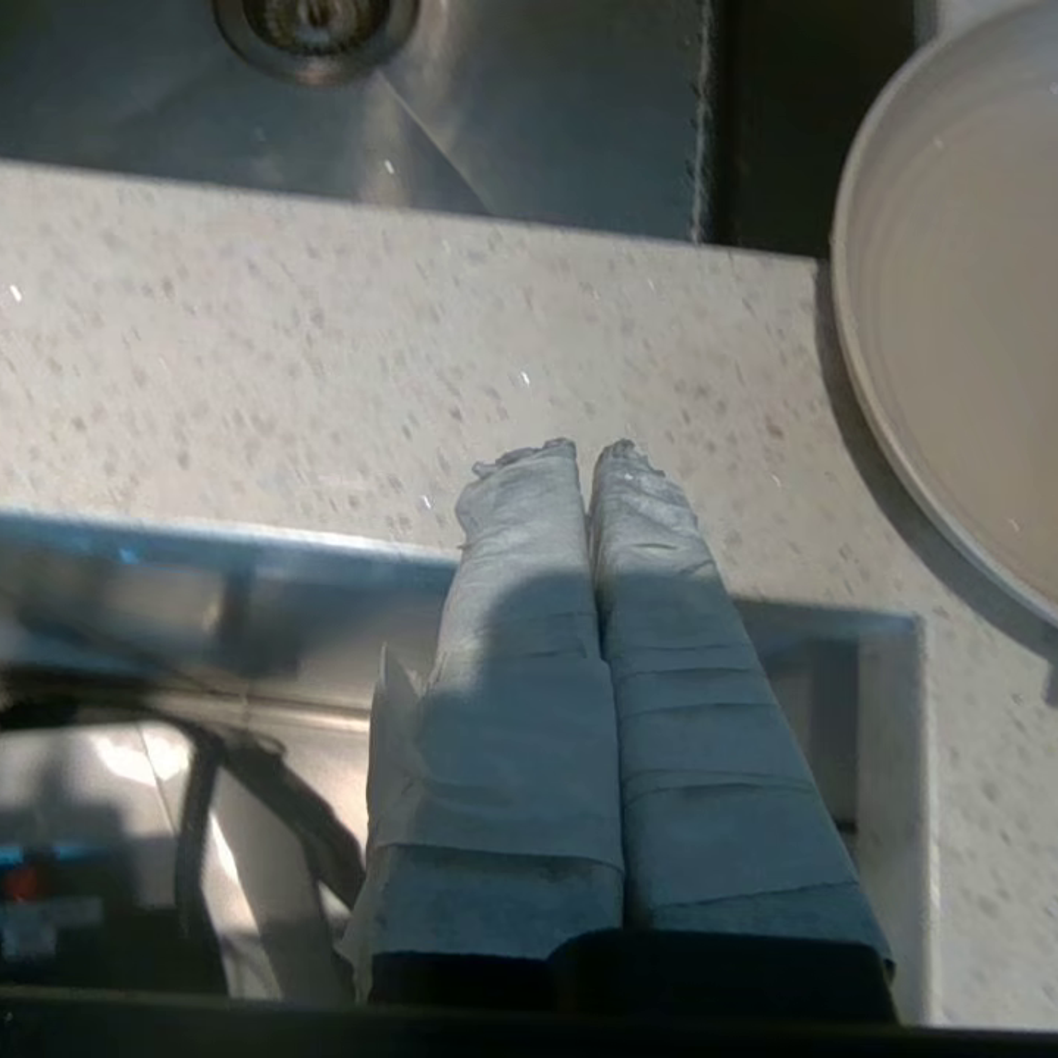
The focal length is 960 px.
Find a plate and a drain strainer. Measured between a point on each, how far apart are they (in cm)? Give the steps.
Plate: at (1029, 141), depth ≈ 26.9 cm
Drain strainer: at (316, 41), depth ≈ 55.2 cm
Gap across the image ≈ 30.7 cm
Depth gap = 55.2 − 26.9 = 28.3 cm
Distance = √(gap across the image² + depth gap²) = √(30.7² + 28.3²) = 41.8 cm
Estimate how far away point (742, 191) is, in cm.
49.5
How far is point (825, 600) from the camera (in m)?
0.24
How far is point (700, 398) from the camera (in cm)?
25.7
